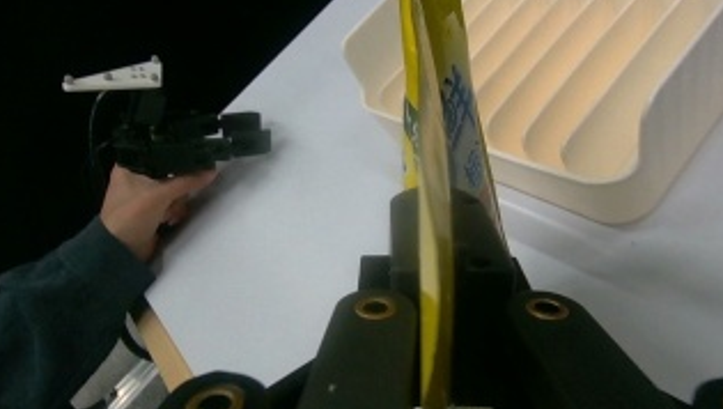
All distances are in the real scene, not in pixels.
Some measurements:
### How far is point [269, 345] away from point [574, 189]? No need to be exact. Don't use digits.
Two hundred twenty-eight millimetres

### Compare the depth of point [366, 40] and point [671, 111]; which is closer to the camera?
Point [671, 111]

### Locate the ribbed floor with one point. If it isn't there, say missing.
[586, 58]

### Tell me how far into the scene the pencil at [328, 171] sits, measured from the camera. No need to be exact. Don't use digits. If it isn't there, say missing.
missing

